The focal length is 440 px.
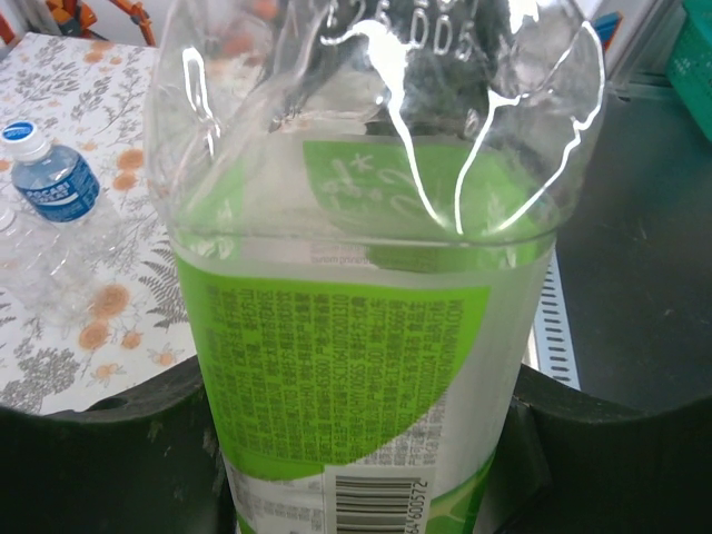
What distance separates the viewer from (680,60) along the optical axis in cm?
71.5

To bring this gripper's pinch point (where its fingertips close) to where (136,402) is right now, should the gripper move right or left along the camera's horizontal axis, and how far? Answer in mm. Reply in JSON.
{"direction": "left", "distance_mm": 38}

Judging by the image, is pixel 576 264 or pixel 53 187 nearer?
pixel 53 187

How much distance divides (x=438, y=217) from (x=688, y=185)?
733 millimetres

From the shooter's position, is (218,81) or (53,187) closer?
(218,81)

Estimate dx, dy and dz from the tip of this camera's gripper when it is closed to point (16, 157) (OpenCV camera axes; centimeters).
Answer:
(-29.8, -11.6, 23.2)

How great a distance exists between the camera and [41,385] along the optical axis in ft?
1.361

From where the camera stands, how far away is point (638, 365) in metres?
0.461

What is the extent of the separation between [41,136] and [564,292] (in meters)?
0.560

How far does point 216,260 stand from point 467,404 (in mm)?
46

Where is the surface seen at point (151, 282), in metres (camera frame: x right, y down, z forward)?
(-0.223, 0.016, 0.483)

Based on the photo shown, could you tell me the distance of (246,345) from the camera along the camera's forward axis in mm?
65

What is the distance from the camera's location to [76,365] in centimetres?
42.7

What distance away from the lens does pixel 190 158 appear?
0.068 metres

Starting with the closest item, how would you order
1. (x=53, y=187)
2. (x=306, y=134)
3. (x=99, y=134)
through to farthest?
(x=306, y=134)
(x=53, y=187)
(x=99, y=134)

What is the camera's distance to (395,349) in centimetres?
6.4

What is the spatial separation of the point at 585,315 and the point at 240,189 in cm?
51.9

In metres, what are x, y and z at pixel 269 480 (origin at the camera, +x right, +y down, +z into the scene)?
(-0.015, 0.038, 0.077)

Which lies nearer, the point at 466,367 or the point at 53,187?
the point at 466,367

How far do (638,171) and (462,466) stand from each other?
2.286ft

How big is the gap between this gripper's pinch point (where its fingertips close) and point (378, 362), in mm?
84

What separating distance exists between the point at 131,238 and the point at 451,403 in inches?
20.66

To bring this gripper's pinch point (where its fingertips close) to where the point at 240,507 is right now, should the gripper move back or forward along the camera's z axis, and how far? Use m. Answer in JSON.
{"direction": "back", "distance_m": 0.064}

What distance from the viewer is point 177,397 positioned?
77 millimetres

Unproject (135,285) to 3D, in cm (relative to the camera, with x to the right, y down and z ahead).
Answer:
(-24.0, 1.9, 47.9)

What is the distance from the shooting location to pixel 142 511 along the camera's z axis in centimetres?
6.2

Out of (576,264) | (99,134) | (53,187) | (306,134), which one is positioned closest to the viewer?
(306,134)
